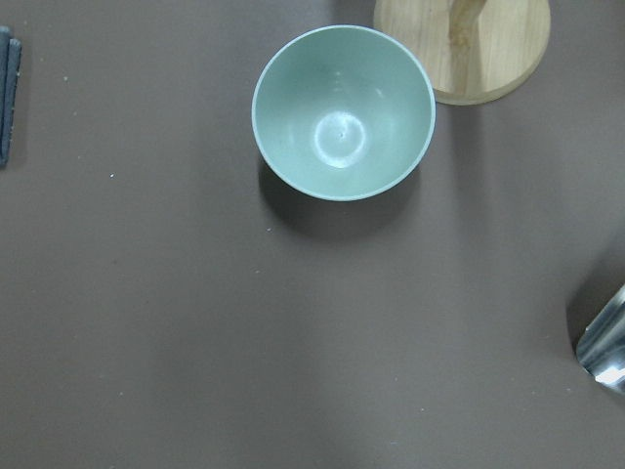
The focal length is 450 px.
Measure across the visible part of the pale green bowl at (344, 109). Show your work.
Actual size ≈ 13.4 cm
Opposite edges: (252, 112), (435, 112)
Apparent size = 435 − 252 = 183 px
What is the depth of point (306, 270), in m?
0.37
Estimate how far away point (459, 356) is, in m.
0.36
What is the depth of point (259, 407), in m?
0.36
